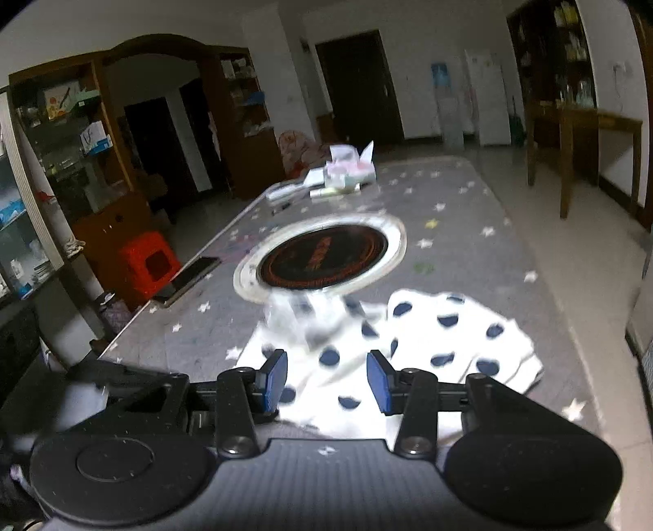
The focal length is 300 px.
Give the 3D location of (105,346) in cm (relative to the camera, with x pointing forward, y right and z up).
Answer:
(149.6, -137.2, -39.7)

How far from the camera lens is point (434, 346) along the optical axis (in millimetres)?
267

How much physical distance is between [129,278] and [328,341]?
2144 mm

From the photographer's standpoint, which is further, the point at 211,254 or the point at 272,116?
the point at 272,116

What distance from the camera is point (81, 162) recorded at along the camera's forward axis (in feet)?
5.431

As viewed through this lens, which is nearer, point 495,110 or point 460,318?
point 460,318

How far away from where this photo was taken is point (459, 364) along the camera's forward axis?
0.240 m

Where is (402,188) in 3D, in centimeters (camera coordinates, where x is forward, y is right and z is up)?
(71.9, 19.3, 23.4)

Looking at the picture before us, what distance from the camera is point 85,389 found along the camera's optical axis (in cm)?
14.2

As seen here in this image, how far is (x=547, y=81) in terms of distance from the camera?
241.5cm

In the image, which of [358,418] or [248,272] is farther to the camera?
[248,272]

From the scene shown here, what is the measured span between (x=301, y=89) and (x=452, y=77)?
2.239 meters

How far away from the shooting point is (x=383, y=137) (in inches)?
173.37

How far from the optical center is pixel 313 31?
3.589 m

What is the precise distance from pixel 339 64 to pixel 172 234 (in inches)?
141.83

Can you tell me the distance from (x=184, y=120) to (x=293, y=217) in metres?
4.778

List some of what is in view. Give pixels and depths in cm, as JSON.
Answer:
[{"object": "grey star-patterned tablecloth", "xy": [469, 245], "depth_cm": 43.3}, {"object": "red stool", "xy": [147, 262], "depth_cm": 179.5}, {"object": "phone", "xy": [192, 274], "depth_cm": 58.3}]

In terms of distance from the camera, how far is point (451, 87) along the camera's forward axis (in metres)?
3.536
